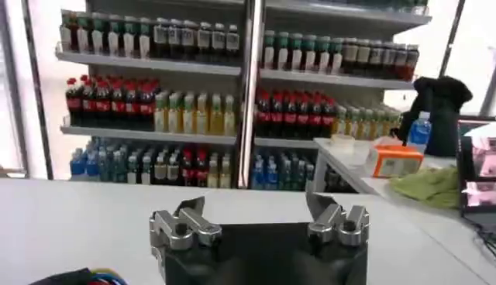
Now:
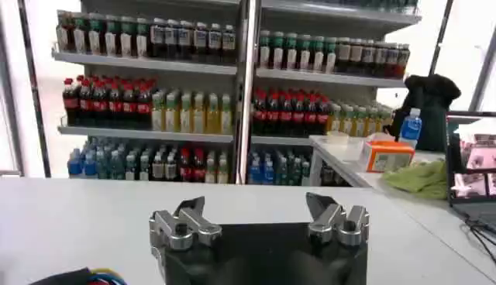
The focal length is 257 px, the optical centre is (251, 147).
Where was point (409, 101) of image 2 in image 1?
[418, 104]
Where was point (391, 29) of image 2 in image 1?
[400, 29]
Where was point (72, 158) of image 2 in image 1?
[74, 158]
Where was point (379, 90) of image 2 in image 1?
[386, 92]
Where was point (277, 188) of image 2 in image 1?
[280, 192]
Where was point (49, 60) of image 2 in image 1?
[54, 59]
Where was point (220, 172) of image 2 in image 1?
[223, 174]
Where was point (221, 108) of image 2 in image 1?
[224, 109]
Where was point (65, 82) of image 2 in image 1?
[68, 82]
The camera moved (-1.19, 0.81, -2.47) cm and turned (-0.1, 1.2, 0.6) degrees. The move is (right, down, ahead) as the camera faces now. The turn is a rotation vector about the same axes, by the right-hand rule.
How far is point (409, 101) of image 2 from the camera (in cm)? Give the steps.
Same point in image 1: (418, 104)
Lens distortion: small
With the camera's turn undone = (418, 104) rotated by (0.1, -1.2, -0.6) degrees = (410, 102)
Disparity in x = 410 - 409 = 1 px, too small to triangulate
Estimated depth ≈ 121.5 cm
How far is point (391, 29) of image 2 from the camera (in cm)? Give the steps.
Same point in image 1: (400, 29)
Lens distortion: small
With the camera's turn undone = (400, 29) rotated by (0.1, -1.2, -0.6) degrees = (392, 28)
Disparity in x = 392 - 391 = 1 px, too small to triangulate
Estimated depth ≈ 153.2 cm
